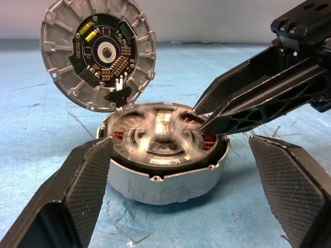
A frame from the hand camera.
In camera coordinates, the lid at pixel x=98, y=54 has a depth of 15.5 centimeters.
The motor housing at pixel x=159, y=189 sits 11.9 centimeters from the camera.
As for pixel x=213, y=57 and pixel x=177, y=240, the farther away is pixel x=213, y=57.
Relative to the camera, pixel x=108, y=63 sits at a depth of 16.3 centimeters.
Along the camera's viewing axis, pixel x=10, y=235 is 5.2 centimeters out.
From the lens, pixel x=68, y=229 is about 6.3 centimeters away.
